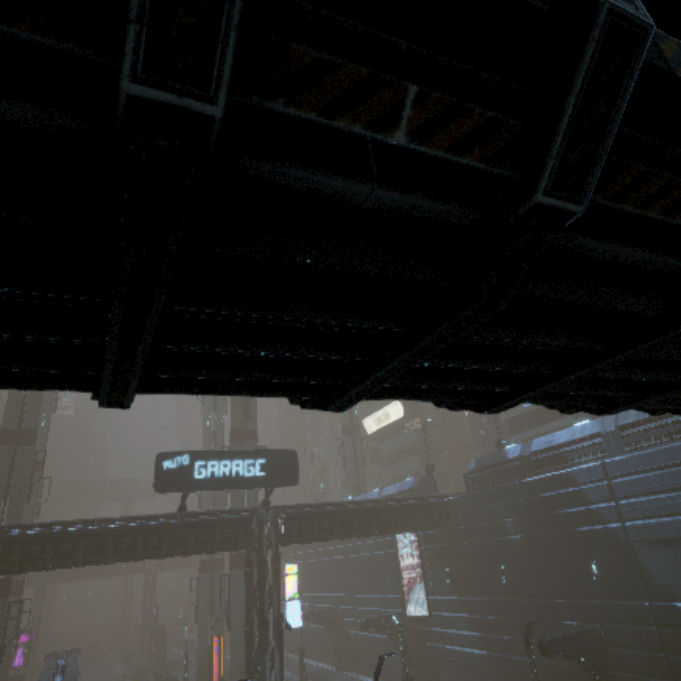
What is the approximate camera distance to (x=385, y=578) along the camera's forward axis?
42759 millimetres

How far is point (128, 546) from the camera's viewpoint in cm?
2672

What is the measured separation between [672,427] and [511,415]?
70.2 ft

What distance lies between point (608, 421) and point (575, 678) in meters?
12.6

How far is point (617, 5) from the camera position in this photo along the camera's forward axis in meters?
1.49

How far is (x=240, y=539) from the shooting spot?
2905 cm

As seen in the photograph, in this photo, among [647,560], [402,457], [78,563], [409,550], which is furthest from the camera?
[402,457]

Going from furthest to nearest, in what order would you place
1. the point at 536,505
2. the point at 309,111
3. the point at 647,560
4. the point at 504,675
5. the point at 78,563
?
1. the point at 504,675
2. the point at 536,505
3. the point at 78,563
4. the point at 647,560
5. the point at 309,111

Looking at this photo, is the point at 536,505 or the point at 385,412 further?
the point at 385,412

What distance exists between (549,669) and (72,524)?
25.9 meters

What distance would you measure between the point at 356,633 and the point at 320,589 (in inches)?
340

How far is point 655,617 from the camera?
73.7 ft

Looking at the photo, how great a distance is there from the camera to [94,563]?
86.9 ft

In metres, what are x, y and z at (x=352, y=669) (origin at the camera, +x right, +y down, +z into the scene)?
(1.18, 28.73, 46.70)

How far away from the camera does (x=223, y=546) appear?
2889 centimetres

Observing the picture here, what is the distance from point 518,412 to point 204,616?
105 ft

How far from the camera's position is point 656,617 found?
22323mm

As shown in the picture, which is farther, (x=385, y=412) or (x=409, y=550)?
(x=385, y=412)

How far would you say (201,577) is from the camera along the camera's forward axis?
4623cm

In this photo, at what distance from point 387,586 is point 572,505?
838 inches

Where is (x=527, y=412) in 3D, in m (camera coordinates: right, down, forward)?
(15.79, 5.88, 42.33)

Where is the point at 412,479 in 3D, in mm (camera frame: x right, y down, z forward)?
(5896, 11111, 41631)

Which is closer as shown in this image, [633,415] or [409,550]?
[633,415]
